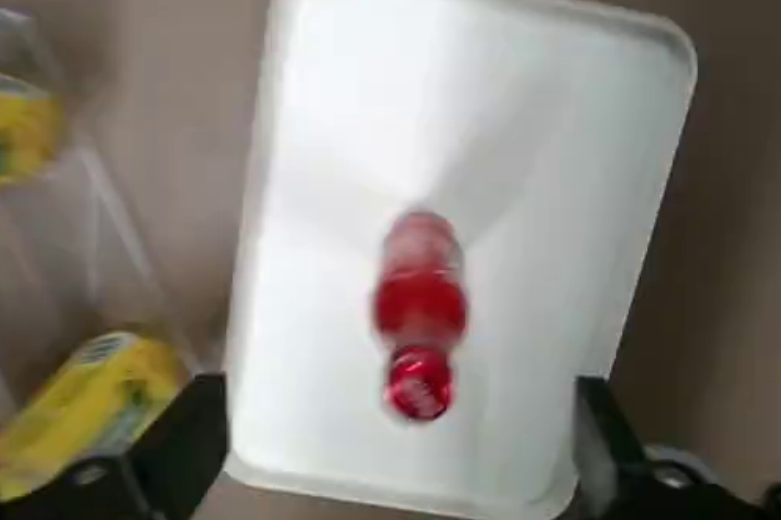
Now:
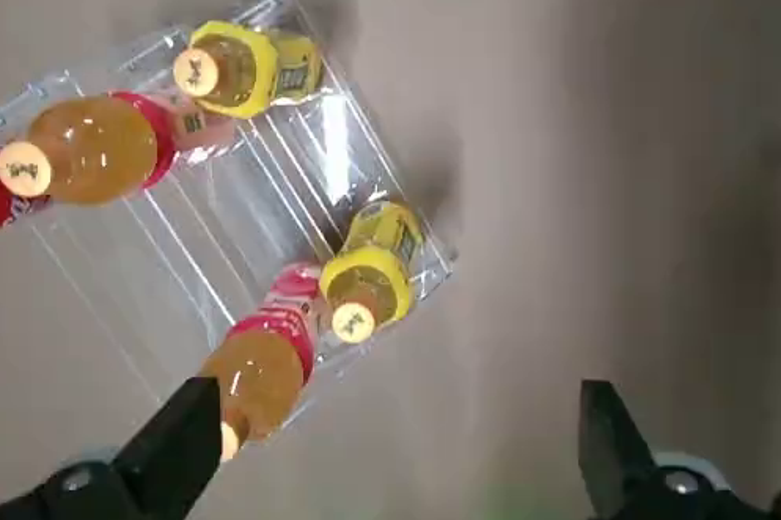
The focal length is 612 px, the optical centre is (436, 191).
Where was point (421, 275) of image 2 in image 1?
hidden
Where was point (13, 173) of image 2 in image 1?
out of view
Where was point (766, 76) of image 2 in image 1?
[672, 247]
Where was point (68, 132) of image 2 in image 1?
out of view
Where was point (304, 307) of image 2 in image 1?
out of view
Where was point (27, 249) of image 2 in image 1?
out of view
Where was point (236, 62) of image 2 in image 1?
out of view
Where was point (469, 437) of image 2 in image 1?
out of view
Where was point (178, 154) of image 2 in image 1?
out of view
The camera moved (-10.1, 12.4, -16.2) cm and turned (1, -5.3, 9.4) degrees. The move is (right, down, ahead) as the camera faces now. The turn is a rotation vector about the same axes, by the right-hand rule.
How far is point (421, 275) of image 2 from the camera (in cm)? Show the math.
Same point in image 1: hidden, so can't triangulate
Depth: about 62.6 cm
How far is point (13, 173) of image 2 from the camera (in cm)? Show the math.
Same point in image 1: out of view, so can't triangulate
Depth: about 30.9 cm
